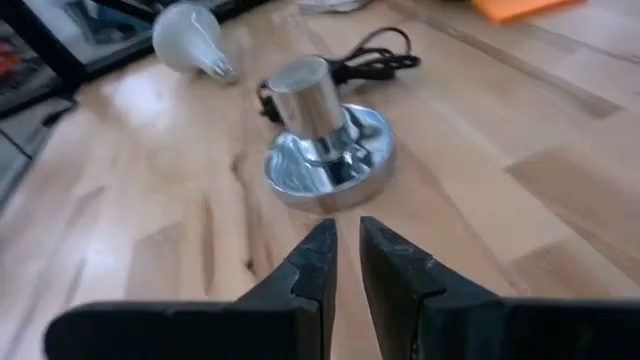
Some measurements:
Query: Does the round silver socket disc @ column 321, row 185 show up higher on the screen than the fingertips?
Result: Yes.
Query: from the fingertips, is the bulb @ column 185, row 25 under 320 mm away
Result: No.
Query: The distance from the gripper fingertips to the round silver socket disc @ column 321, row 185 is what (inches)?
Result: About 4.3 in.
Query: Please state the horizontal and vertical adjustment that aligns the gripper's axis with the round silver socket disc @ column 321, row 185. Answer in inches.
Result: Left 0.4 in; down 0.9 in.
